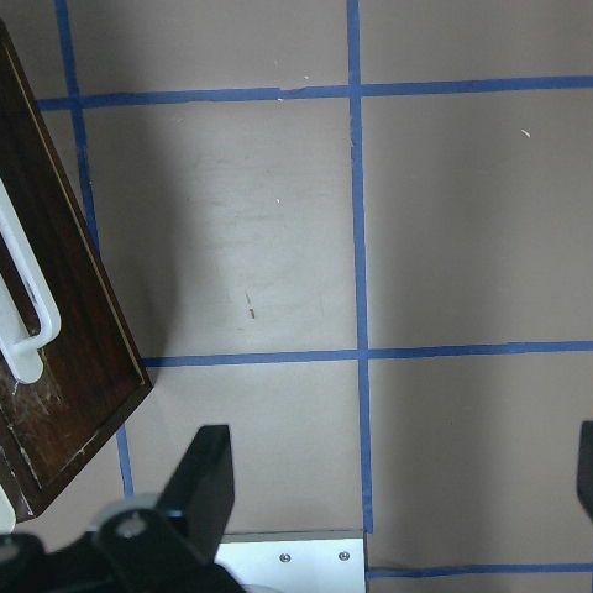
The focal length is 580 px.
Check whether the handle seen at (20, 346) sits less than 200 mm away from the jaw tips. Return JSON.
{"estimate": false}
